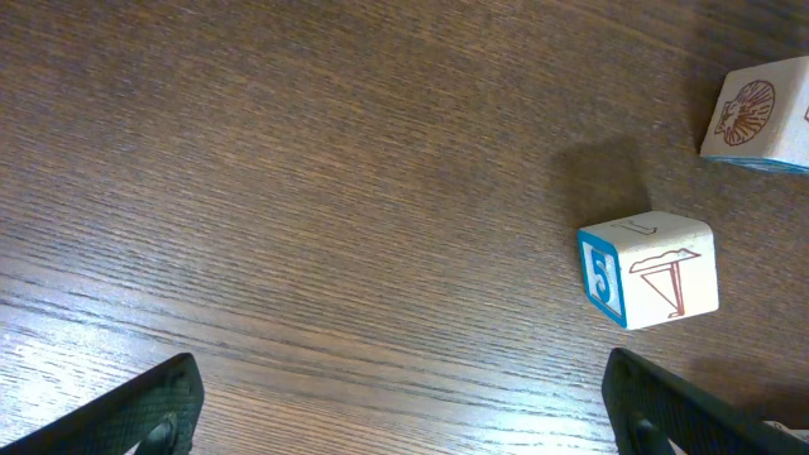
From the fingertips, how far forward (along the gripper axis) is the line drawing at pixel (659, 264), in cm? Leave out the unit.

4.0

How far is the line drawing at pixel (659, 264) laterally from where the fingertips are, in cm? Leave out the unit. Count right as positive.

+8.1

